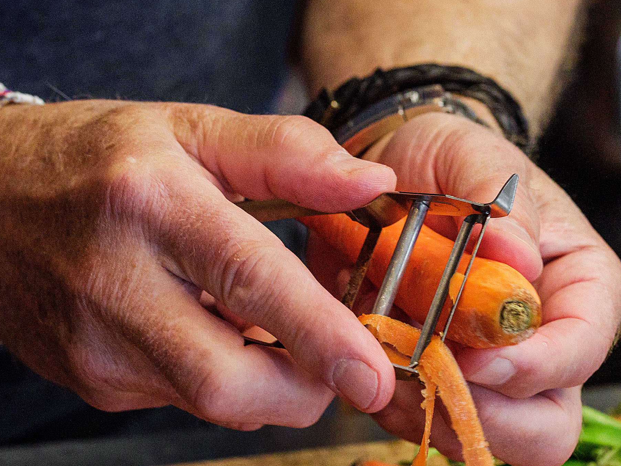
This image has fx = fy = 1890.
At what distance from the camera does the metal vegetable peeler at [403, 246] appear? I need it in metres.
~0.562m
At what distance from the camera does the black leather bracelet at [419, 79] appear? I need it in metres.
~0.691m
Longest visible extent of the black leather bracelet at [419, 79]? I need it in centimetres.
~7.5cm
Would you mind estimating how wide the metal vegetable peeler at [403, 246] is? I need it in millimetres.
~55mm
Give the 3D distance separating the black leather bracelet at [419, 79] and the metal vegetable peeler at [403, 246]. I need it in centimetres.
~14.3cm
